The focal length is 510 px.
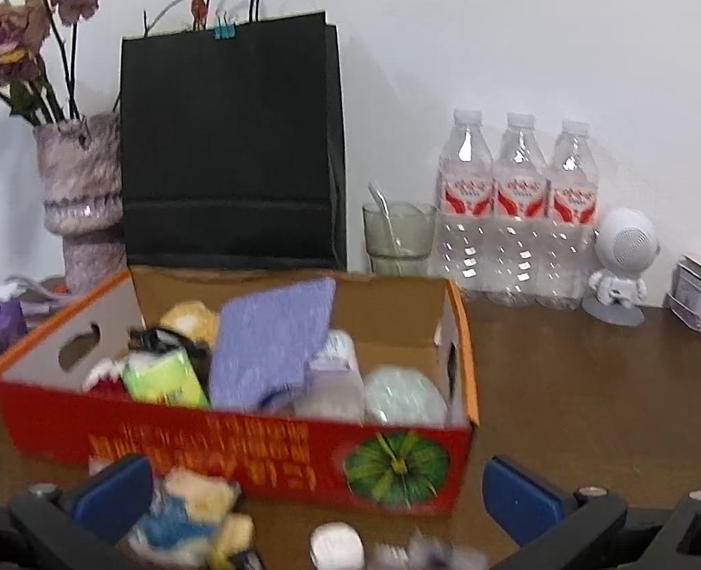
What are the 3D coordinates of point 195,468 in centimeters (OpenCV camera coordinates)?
(-9.6, 11.2, 28.8)

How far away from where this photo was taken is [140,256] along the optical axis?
572 mm

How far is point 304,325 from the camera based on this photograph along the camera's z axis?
361mm

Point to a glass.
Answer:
(398, 237)

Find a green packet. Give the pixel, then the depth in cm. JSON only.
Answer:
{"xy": [164, 378], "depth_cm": 33.1}

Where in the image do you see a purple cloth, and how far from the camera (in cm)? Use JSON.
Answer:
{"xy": [274, 338], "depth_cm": 35.9}

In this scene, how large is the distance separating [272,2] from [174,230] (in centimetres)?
31.2

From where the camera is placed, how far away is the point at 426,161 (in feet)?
1.982

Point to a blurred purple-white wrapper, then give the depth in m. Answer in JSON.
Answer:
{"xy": [426, 558], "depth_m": 0.242}

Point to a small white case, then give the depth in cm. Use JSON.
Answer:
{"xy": [335, 549], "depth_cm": 24.4}

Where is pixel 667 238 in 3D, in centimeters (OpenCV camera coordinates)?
(42.0, -7.1, 57.7)

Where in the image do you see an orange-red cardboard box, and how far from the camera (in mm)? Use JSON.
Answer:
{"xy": [215, 441], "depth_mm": 275}

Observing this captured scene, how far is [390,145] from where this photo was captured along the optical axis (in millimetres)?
604

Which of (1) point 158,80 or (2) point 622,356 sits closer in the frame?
(2) point 622,356

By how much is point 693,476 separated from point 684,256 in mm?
374

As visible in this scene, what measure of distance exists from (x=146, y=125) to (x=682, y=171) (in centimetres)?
65.7

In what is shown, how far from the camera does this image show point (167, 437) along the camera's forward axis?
0.919ft

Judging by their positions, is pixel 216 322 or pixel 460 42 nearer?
pixel 216 322

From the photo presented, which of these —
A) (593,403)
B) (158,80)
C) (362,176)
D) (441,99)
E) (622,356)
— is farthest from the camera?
(362,176)

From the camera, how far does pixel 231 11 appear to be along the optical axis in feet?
1.869

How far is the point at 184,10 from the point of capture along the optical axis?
566 millimetres

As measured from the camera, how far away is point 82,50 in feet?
2.003

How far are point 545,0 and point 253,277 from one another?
1.546 ft
